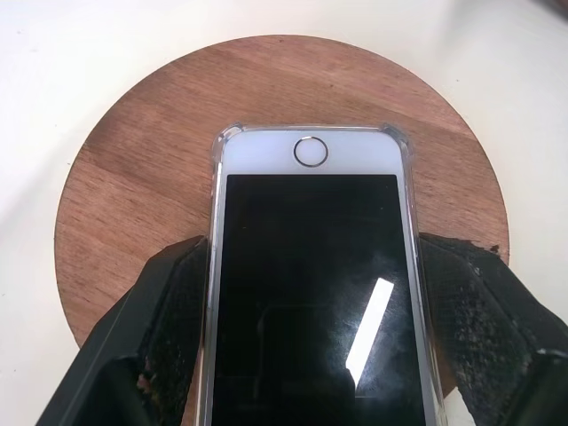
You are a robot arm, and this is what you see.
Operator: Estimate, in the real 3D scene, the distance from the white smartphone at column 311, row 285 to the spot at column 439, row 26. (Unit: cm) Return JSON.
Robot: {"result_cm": 13.2}
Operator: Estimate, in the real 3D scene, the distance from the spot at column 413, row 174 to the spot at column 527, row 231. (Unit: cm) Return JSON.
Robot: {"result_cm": 4.7}
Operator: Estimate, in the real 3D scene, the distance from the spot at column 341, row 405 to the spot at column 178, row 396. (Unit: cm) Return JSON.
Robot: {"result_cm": 3.7}
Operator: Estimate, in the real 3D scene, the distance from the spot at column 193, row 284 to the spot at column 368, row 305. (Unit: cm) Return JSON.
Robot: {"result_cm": 4.4}
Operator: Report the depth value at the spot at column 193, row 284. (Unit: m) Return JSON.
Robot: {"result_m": 0.086}
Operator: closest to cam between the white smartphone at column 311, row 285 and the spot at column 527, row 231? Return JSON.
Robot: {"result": "white smartphone at column 311, row 285"}
